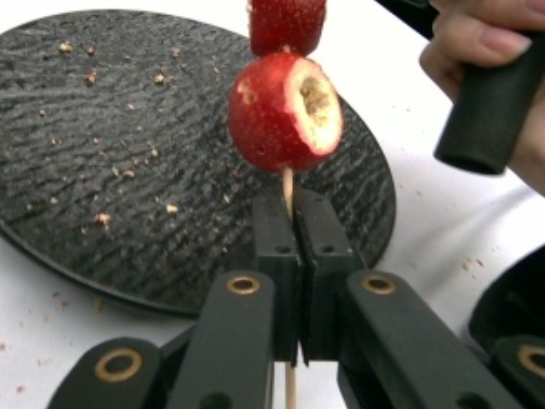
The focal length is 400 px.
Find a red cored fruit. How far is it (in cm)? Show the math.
Location: (286, 115)
Edges: (286, 53), (286, 168)
Apparent size = 168 - 53 = 115 px
Real size ~ 2.6 cm
Distance = focal length * real size / apparent size = 400 * 2.6 / 115 = 9.0 cm
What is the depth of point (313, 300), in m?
0.078
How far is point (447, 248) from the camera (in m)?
0.225
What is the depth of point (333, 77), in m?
0.327
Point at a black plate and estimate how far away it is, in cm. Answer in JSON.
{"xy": [49, 133], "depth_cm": 16.8}
